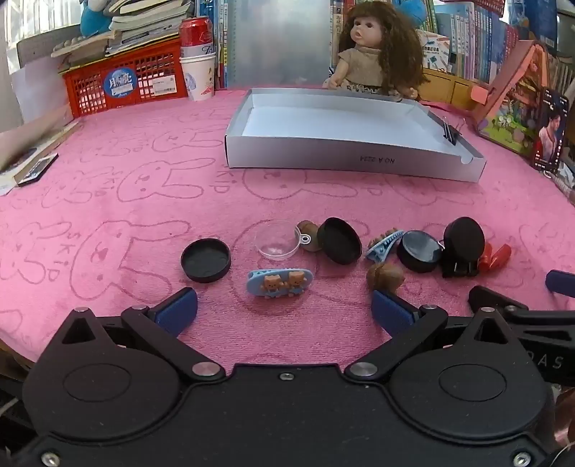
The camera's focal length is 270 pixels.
(1) Who is nearer to the camera, the point at (293,333) or the point at (300,9)?
Solution: point at (293,333)
(2) Is the point at (354,129) or is the point at (245,318) the farther one from the camera?
Solution: point at (354,129)
(3) Please report how much more distance separates the camera from the point at (122,32) than from the point at (266,311). (in centimeters) Leave out the unit.
Solution: 25.4
(4) What's the camera depth reading for the point at (82,254)? (in centimeters) Leave out the unit.
Solution: 17.6
(5) How far apart are the point at (122,32) and the point at (245,318) in real space, point to point? (in centimeters) Leave out the unit.
Solution: 66.4
(6) Measure how far the point at (354,129) and the point at (293,333) are from each other. (in centimeters) Leave out the unit.
Solution: 30.7
(7) how far is it the point at (82,254) to the point at (266,311)
(in centimeters) Leave out the unit.
Solution: 16.3
